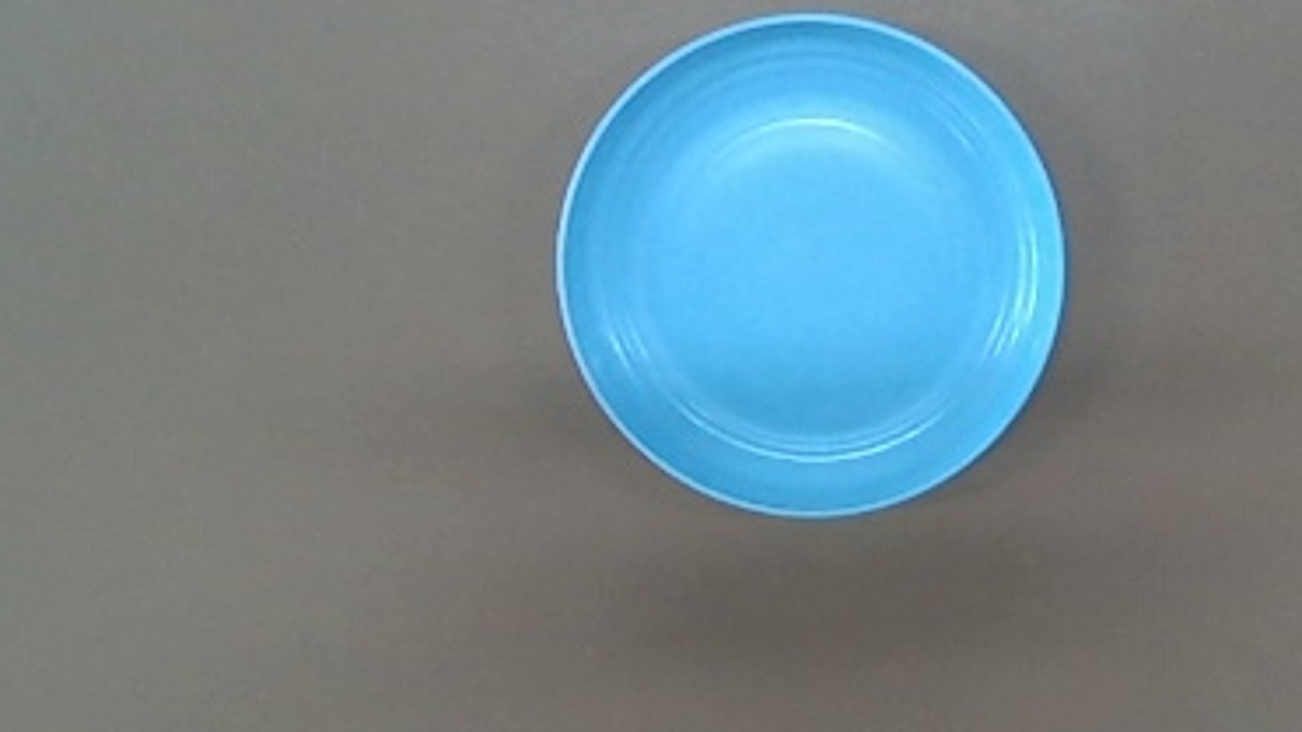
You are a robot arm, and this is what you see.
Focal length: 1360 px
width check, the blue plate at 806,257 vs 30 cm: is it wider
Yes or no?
no
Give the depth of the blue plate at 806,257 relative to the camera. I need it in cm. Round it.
55 cm
